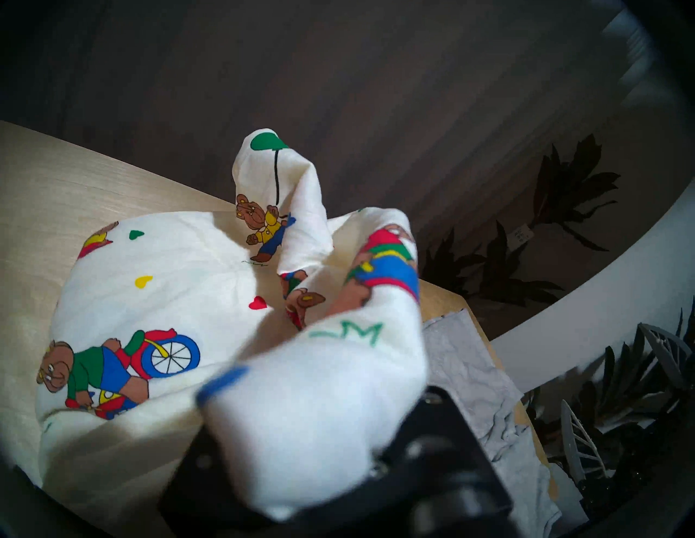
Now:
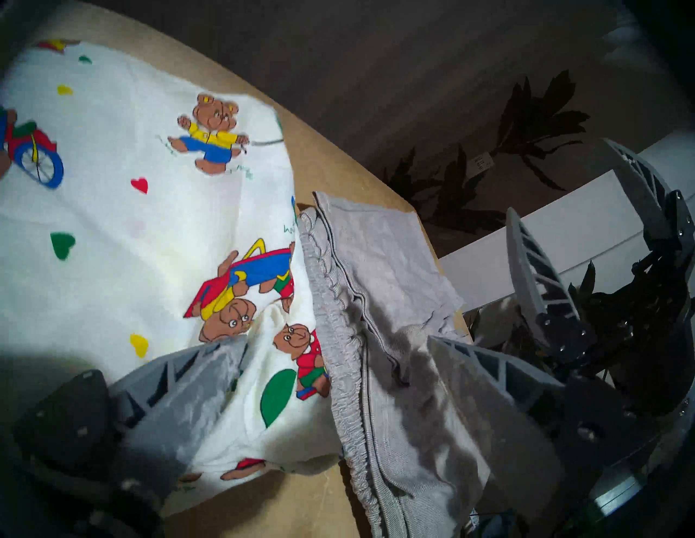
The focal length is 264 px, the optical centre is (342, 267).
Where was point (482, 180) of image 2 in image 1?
[523, 251]
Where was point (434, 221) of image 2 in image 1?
[481, 295]
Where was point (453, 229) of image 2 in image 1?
[501, 301]
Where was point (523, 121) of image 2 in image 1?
[556, 191]
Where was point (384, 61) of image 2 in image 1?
[418, 161]
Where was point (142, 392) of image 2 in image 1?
on the gripper
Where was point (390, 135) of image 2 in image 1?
[429, 219]
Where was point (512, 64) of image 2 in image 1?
[538, 137]
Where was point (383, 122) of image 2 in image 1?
[422, 210]
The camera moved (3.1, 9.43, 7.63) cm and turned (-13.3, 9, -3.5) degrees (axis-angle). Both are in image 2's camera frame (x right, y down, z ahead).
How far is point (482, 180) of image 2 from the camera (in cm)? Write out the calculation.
In image 1: (523, 251)
Lens distortion: too large to triangulate
Depth by eye ≈ 117.5 cm
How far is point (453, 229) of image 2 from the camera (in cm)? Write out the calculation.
In image 1: (501, 301)
Lens distortion: too large to triangulate
Depth by eye ≈ 127.8 cm
